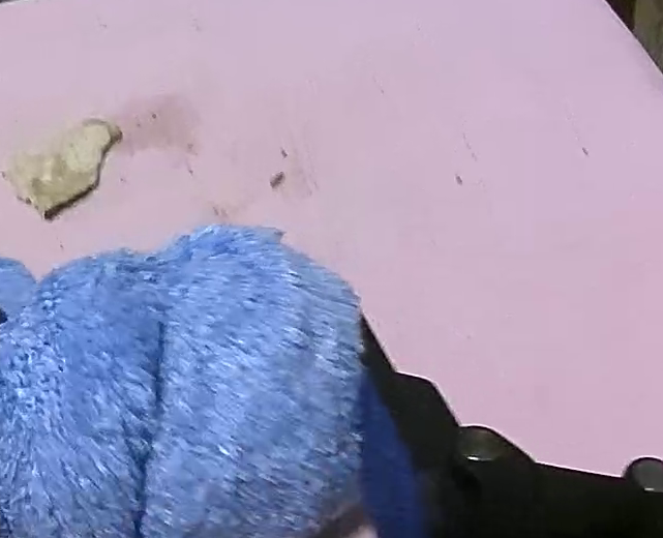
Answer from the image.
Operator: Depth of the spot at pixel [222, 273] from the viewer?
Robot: About 0.105 m
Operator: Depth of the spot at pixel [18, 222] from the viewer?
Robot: About 0.189 m
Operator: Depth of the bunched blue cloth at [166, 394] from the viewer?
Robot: About 0.092 m
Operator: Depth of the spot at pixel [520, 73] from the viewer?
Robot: About 0.215 m
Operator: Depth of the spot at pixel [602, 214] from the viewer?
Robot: About 0.172 m
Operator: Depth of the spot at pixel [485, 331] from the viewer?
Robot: About 0.153 m
